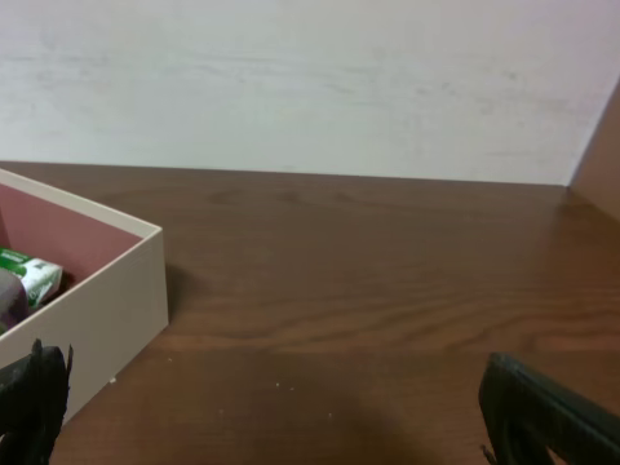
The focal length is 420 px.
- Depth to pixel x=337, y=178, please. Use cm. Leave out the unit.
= 63.4
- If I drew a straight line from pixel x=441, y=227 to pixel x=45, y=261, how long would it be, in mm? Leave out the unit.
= 440
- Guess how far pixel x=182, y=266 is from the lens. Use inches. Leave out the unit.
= 15.8
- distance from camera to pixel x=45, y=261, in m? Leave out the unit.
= 0.359
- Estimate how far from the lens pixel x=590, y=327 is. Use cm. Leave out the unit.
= 40.4
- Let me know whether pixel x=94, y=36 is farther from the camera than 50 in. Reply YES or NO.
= NO
